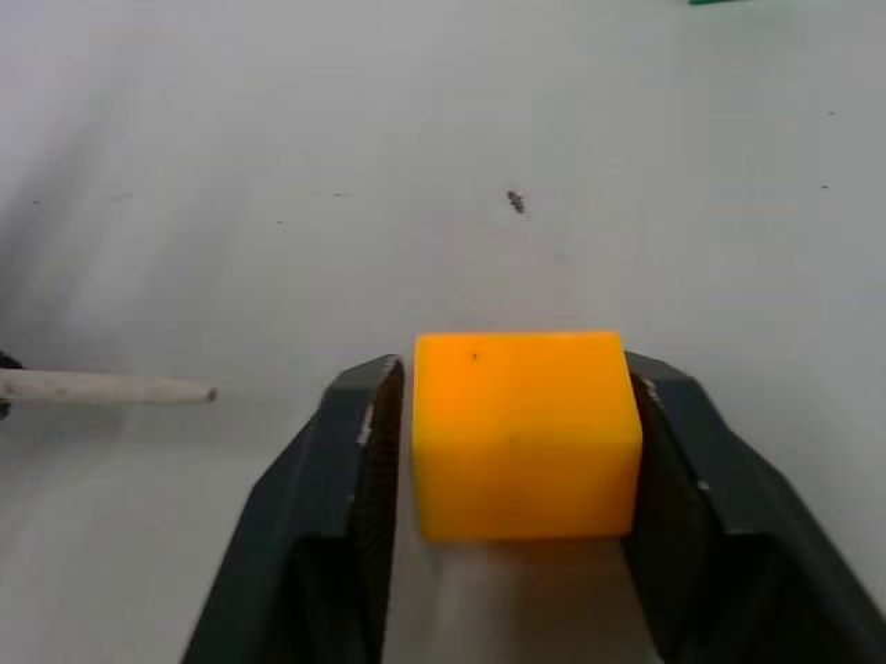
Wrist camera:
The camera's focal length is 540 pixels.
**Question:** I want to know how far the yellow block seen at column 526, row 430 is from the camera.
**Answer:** roughly 7.2 cm

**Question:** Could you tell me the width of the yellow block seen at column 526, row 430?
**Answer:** roughly 3.1 cm

